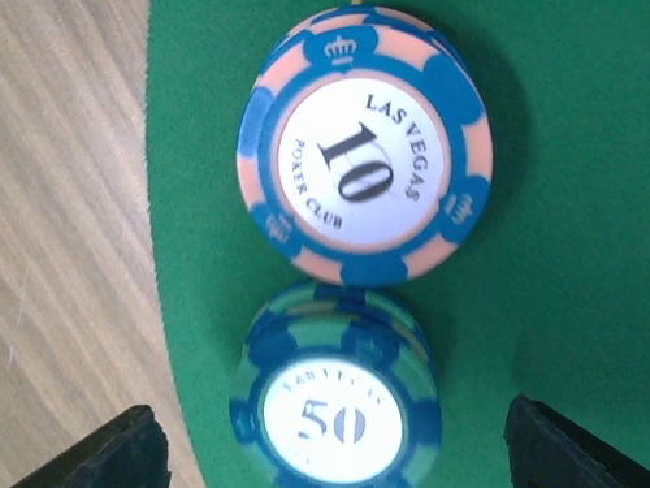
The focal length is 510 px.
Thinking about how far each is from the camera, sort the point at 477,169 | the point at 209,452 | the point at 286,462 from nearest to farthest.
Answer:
the point at 477,169, the point at 286,462, the point at 209,452

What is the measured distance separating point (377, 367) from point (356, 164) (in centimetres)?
3.5

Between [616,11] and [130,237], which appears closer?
[616,11]

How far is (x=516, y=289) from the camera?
9.7 cm

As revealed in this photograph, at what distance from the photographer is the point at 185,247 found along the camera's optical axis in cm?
11.0

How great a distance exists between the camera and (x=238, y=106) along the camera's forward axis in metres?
0.098

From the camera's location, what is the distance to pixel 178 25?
0.317ft

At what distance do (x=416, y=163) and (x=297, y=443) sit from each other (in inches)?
2.23

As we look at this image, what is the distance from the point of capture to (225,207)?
0.345 ft

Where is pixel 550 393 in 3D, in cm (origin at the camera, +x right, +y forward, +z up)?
(4.6, 10.1, -3.0)

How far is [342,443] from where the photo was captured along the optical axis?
0.094 metres

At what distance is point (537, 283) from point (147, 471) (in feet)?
0.255

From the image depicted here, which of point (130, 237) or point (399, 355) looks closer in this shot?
point (399, 355)

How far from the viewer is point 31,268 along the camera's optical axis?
4.85 inches

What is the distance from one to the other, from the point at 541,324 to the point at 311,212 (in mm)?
51

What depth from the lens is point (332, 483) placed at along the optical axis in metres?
0.097

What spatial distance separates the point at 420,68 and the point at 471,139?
0.013m

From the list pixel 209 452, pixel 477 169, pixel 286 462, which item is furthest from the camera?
pixel 209 452

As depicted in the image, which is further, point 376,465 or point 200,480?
point 200,480

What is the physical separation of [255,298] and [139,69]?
5.2 cm

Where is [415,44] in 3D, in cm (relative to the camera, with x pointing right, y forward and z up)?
(1.3, 7.3, 2.9)

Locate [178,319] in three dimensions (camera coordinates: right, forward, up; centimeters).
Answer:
(-3.3, 11.5, -1.7)

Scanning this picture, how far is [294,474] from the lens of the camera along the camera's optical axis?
98 mm
